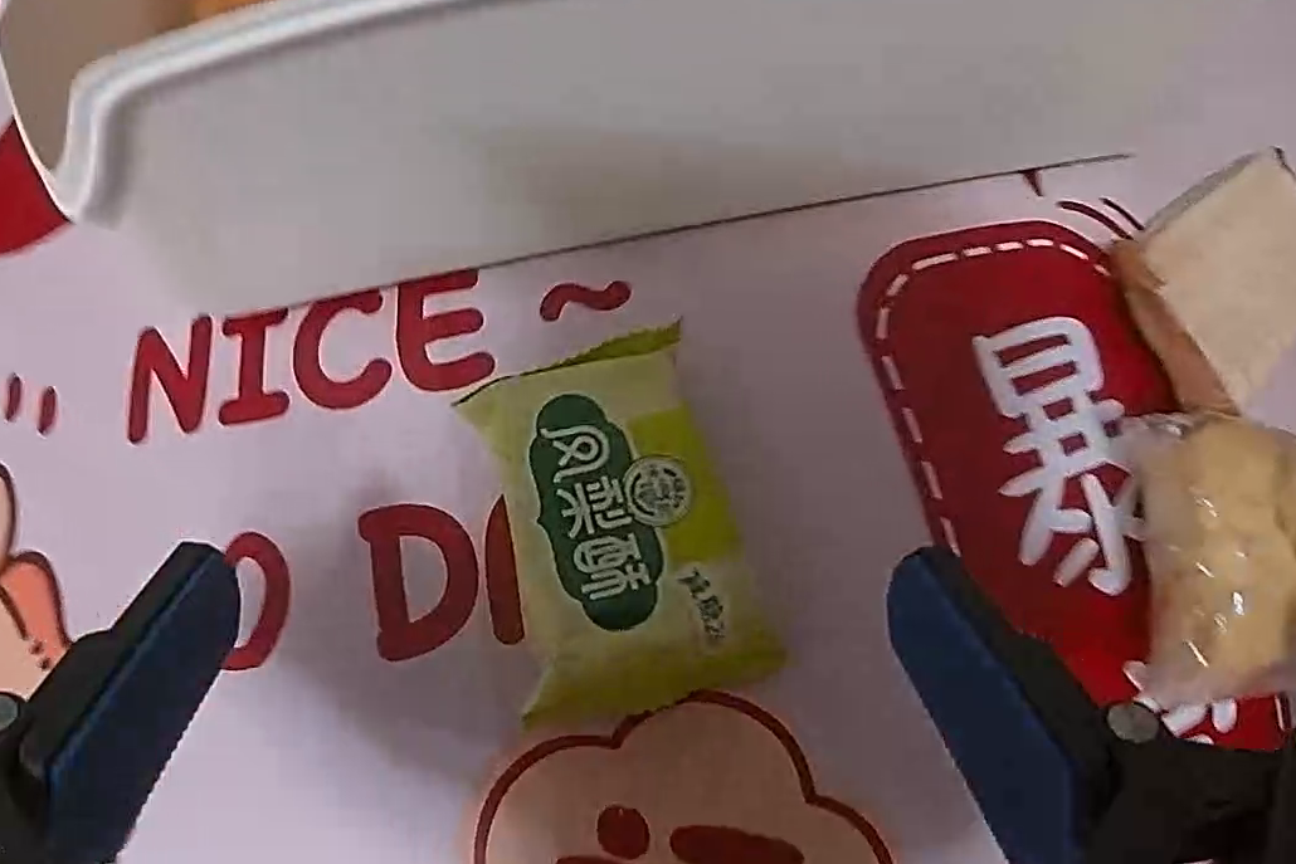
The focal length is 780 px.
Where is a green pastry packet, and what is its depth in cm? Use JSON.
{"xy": [624, 526], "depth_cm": 13.5}
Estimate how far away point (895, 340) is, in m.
0.17
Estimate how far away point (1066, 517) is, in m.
0.14
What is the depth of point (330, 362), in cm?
17.4
